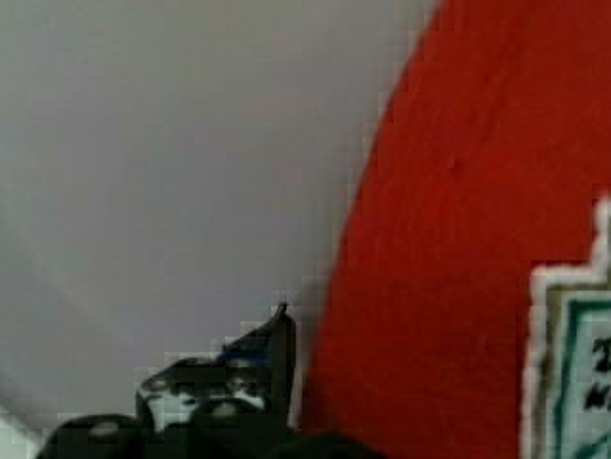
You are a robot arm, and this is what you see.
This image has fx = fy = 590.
Any idea how far the point at (403, 44) is from the point at (314, 85), in m? Round it.
Answer:
About 0.03m.
I'm checking: the point at (314, 85) further than 0.3m from the camera? Return a boolean.
Answer:
False
Along the viewing direction, how far away is the point at (317, 243), in m? Round it.
Answer:
About 0.17m.
Straight-line distance, the point at (317, 243) to the point at (422, 127), in m? Round it.
Answer:
About 0.04m.
From the camera, how far is the point at (319, 293), in m? Round it.
Answer:
About 0.17m.
